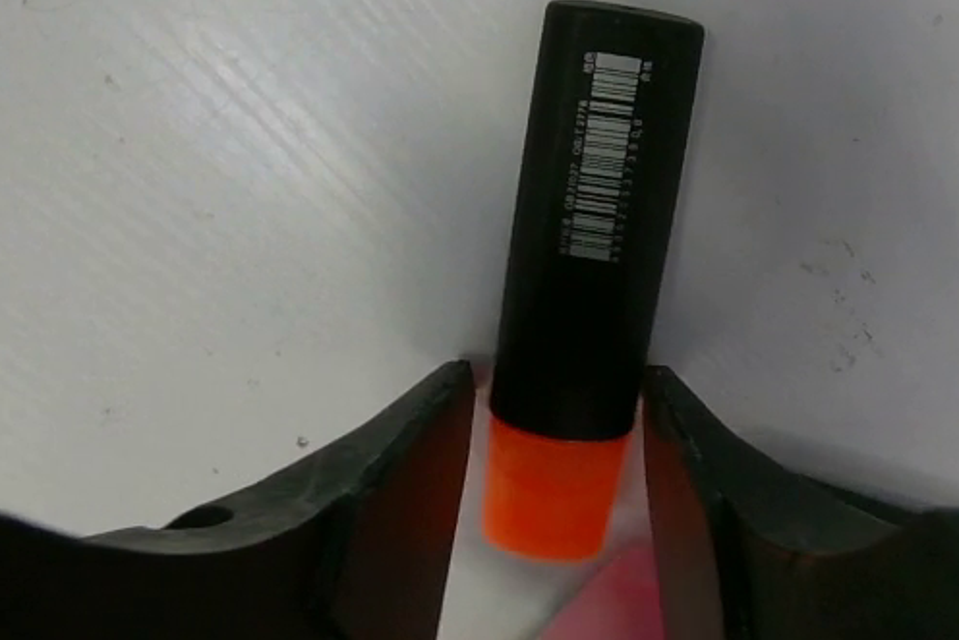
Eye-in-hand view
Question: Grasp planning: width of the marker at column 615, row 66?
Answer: 2.6 cm

